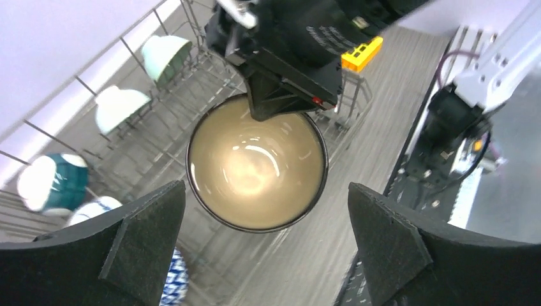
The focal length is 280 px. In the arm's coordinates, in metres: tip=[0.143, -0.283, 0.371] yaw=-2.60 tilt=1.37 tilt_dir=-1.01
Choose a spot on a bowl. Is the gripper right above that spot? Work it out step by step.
Bowl: at (258, 162)
Where the gripper would land: (278, 228)
Error right in the picture ≈ -0.021 m
Error up in the picture ≈ 0.073 m
Picture right, in the arm's axes = (cos(yaw), sin(yaw)) = (cos(-2.60), sin(-2.60)) = (-0.857, -0.516)
Picture up, in the arm's axes = (-sin(yaw), cos(yaw)) = (0.516, -0.857)
Move = error right × picture right + error up × picture up = -0.021 × (-0.857, -0.516) + 0.073 × (0.516, -0.857) = (0.056, -0.052) m
Goal = tip + move = (0.143, -0.283) + (0.056, -0.052) = (0.199, -0.335) m
Length of the move = √(0.056² + (-0.052)²) = 0.076 m
Lined up (within 0.02 m)? 0.076 ≥ 0.02, so no
